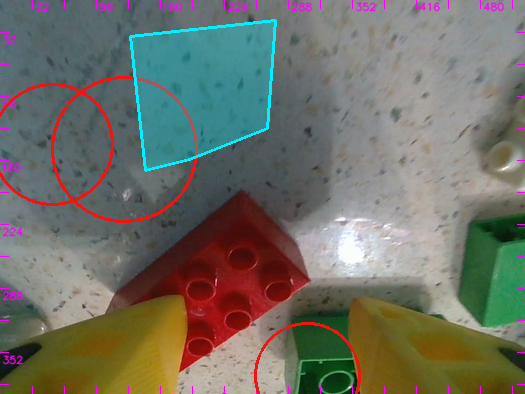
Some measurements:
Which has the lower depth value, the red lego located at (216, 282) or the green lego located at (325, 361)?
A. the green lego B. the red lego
B.
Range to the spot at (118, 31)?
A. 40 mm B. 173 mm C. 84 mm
C.
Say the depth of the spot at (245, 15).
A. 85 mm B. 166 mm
A.
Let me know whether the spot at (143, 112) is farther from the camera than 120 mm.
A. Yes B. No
B.
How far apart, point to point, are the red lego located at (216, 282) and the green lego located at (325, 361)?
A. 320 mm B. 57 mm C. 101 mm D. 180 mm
B.
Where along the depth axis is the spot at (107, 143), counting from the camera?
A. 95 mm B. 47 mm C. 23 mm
A.
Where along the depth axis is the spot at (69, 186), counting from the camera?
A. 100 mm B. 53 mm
A.
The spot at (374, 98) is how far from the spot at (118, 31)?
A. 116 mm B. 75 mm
B.
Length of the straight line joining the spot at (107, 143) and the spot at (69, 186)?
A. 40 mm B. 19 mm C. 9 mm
B.
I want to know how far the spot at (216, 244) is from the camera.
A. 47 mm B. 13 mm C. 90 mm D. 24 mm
C.
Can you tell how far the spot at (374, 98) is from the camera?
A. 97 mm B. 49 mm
A.
